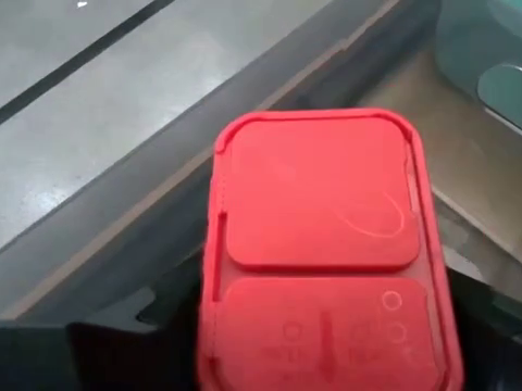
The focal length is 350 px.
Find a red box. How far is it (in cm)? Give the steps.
Position in the image: (327, 318)
Edges: (206, 249), (440, 249)
Span in the image = 440 - 206 = 234 px
Actual span ≈ 4.8 cm
Distance from the camera = focal length * actual span / span in the image = 350 * 4.8 / 234 = 7.2 cm
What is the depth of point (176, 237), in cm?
15.0
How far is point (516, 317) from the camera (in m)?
0.062
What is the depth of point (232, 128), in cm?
8.5
